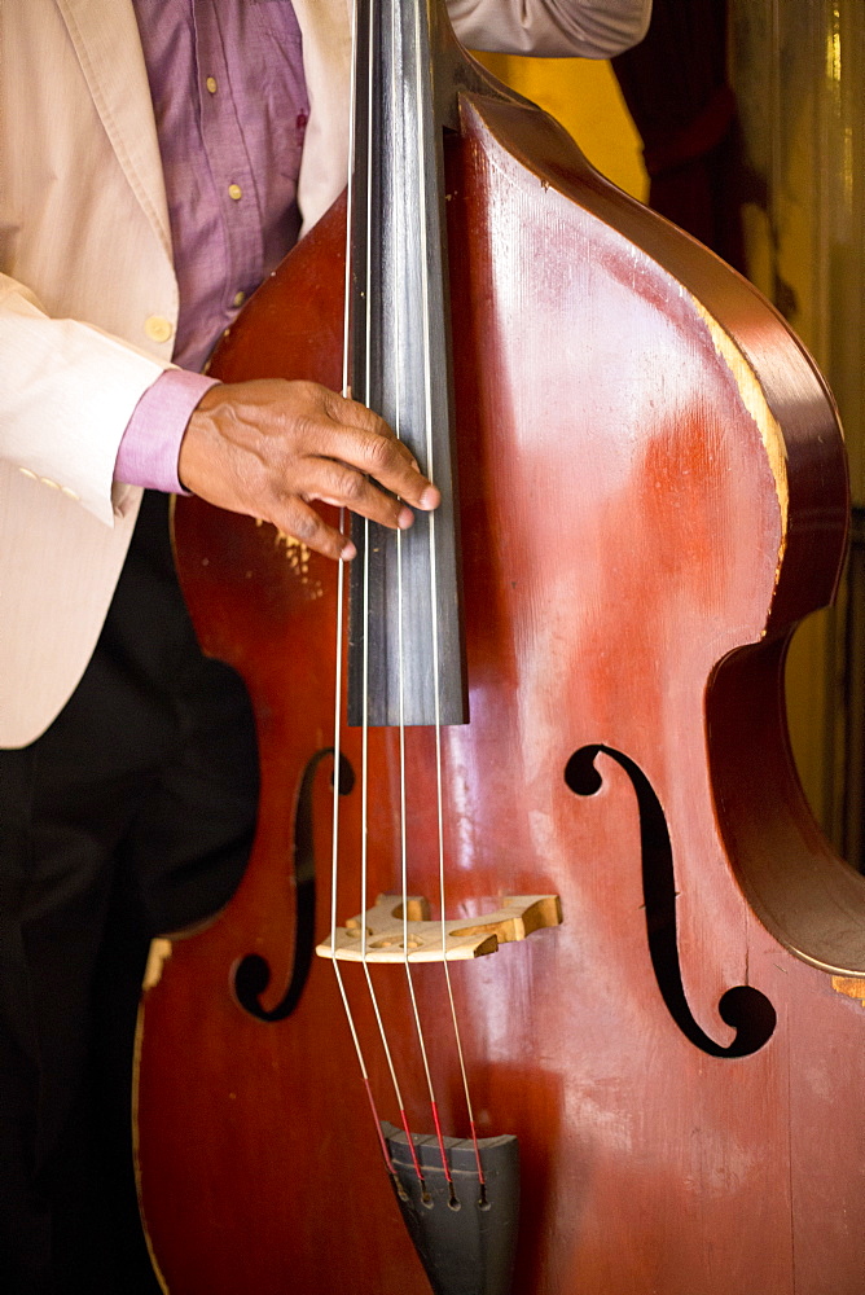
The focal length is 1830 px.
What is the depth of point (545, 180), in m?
1.14
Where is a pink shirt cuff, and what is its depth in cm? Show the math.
Location: (159, 431)
Endpoints: (136, 484), (185, 369)
Size in pixels = sqrt((185 - 136)^2 + (484 - 369)^2) = 125 px
Real size ≈ 8.2 cm
Distance from the camera = focal length * real size / size in pixels = 1830 * 8.2 / 125 = 120.0 cm
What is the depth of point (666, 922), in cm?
110.4
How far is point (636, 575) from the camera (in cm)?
111.4
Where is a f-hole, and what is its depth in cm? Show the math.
Location: (663, 917)
Endpoints: (591, 746), (741, 1054)
Size in pixels = sqrt((741 - 591)^2 + (1054 - 746)^2) = 343 px
Real size ≈ 20.7 cm
Distance from the camera = focal length * real size / size in pixels = 1830 * 20.7 / 343 = 110.4 cm
